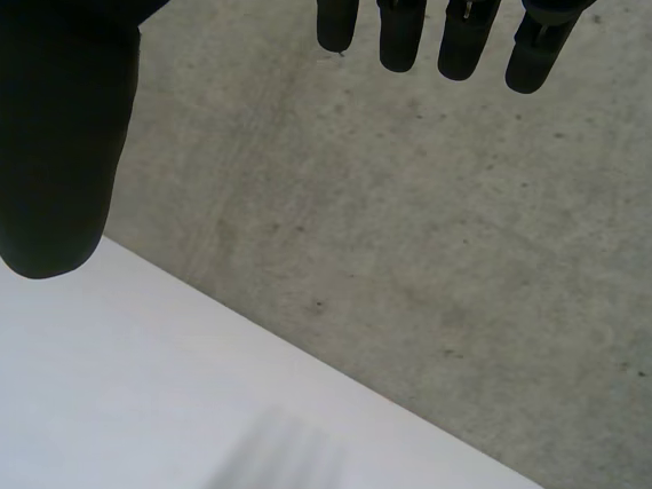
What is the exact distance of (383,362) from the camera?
2.250ft

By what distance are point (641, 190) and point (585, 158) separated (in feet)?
0.26

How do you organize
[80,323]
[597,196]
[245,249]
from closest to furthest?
[80,323] → [597,196] → [245,249]

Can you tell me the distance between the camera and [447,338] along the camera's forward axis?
26.08 inches

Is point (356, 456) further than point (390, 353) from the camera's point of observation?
No

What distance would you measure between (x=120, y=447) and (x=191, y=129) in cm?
49.0

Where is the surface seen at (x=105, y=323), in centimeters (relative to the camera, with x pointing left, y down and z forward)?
(25.3, 9.1, 51.4)

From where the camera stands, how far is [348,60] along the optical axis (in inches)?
25.43

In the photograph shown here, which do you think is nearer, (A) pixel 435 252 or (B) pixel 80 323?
(B) pixel 80 323

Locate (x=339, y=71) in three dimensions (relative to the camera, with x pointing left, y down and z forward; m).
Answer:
(-0.019, -0.253, 0.651)

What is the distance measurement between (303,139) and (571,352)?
48.4 centimetres

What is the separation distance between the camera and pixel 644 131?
58.1 centimetres

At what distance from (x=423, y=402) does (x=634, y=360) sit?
28.8cm

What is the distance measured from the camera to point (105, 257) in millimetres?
679

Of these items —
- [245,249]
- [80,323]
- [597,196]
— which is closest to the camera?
[80,323]

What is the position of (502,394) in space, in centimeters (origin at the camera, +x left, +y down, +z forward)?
(-25.3, 21.5, 65.5)

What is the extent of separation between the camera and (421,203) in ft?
2.13

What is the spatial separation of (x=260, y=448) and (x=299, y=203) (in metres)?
0.36

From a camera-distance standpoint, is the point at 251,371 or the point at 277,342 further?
the point at 277,342

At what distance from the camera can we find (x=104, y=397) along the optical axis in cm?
40.6

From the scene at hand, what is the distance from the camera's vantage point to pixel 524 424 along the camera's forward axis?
2.144 ft

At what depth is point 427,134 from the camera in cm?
63.6

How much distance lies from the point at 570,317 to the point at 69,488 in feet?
1.99
